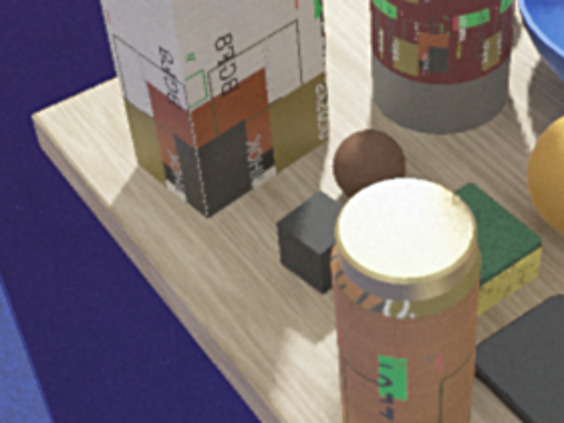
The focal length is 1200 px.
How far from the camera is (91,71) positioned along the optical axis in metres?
1.08

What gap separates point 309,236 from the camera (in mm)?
637

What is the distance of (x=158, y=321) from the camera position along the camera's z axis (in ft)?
4.41

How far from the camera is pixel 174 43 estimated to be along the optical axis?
0.61 metres

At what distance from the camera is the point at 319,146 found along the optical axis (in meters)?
0.73

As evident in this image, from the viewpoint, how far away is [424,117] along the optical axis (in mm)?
726

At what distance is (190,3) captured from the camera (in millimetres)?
595

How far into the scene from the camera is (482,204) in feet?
2.13

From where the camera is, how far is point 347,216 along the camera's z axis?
0.50 meters
